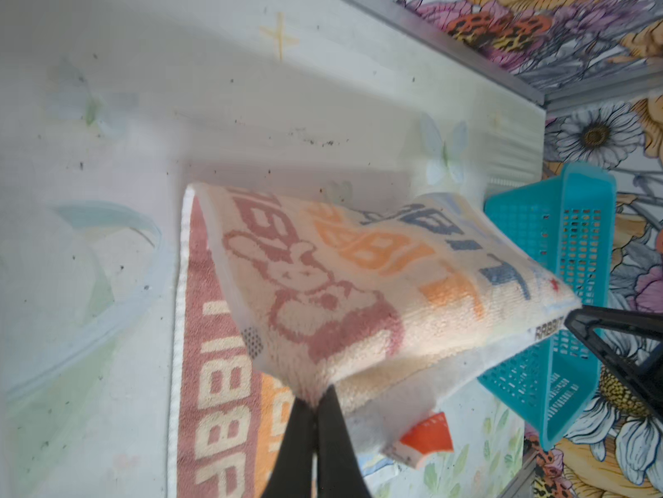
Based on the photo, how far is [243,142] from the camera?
21.7 centimetres

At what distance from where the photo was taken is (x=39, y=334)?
157mm

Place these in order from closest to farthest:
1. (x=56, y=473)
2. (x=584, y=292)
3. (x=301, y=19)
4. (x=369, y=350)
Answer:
1. (x=369, y=350)
2. (x=56, y=473)
3. (x=301, y=19)
4. (x=584, y=292)

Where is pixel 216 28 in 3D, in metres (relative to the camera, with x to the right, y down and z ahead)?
(-0.085, -0.151, 0.198)

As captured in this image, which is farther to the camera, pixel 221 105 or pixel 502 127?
pixel 502 127

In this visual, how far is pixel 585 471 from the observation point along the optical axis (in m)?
0.631

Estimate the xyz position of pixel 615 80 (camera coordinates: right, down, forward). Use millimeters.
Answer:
(505, -280, 523)

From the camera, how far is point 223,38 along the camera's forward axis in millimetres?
201

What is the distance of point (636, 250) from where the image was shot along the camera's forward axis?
54.6 cm

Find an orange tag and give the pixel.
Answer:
(426, 433)

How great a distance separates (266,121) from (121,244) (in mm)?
136

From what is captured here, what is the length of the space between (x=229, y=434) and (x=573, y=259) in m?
0.614

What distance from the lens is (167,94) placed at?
183 mm

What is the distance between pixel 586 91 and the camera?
0.555m

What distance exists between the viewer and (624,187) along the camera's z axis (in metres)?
0.551

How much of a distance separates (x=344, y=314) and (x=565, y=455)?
2.772 feet

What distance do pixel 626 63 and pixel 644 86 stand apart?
5.6 centimetres

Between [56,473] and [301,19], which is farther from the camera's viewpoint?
[301,19]
